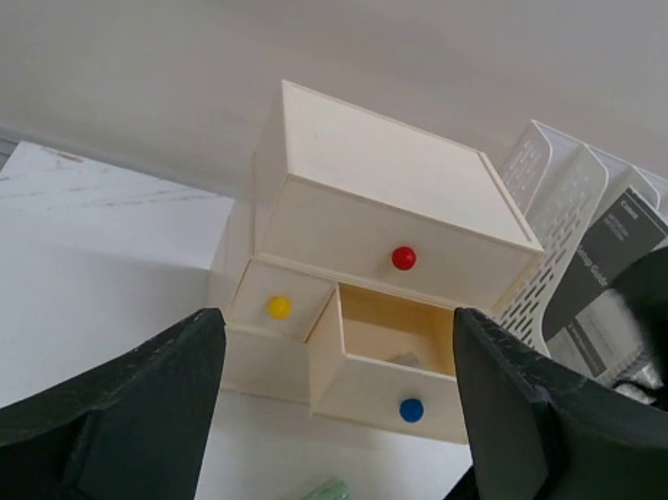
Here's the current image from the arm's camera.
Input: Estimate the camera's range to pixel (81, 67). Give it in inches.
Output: 26.9 inches
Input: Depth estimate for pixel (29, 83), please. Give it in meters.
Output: 0.689 meters
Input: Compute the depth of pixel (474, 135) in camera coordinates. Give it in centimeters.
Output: 79.0 centimeters
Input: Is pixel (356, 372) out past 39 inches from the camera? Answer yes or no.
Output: no
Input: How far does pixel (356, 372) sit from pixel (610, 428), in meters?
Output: 0.350 meters
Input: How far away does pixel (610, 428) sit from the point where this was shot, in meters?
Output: 0.068 meters
